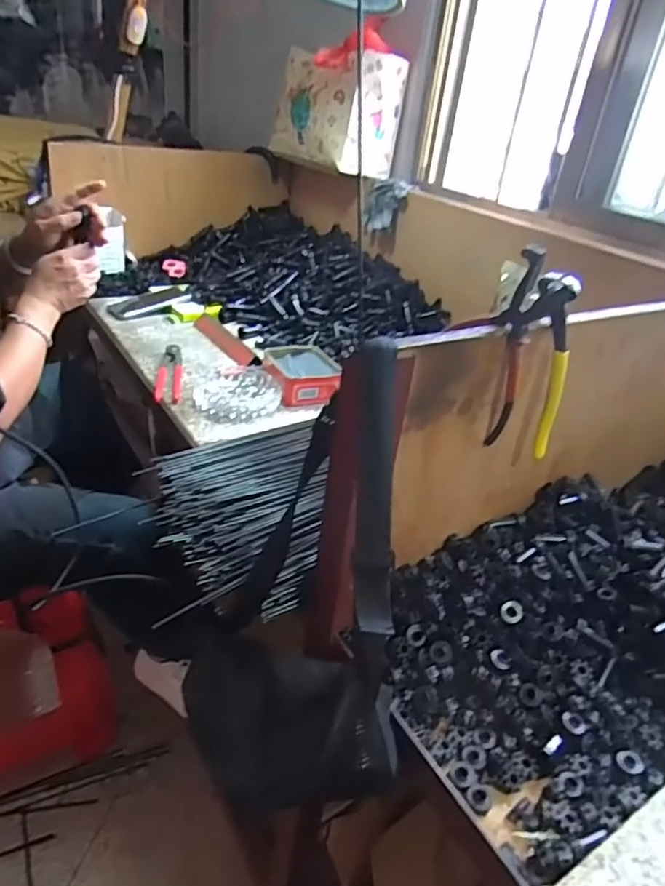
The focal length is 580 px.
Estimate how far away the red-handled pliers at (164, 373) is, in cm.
96.0
